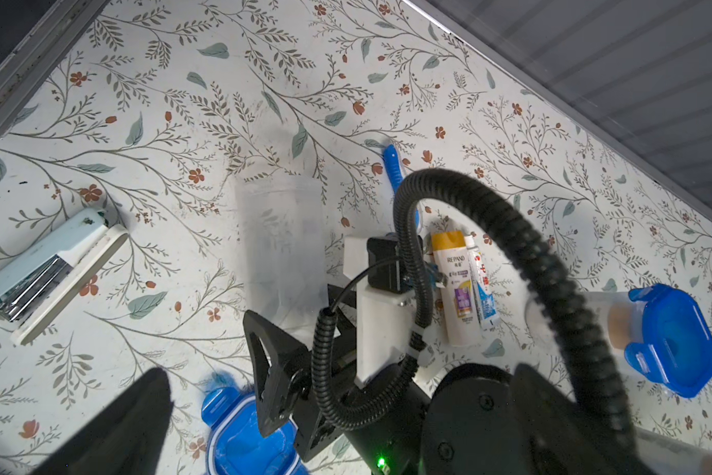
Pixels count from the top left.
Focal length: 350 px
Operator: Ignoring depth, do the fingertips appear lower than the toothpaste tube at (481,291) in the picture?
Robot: Yes
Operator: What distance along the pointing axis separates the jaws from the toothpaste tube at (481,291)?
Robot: Roughly 25.6 cm
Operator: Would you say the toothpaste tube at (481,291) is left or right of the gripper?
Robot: Right
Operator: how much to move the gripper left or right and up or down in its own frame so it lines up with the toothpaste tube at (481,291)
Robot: 17.7 cm to the right, 20.6 cm down
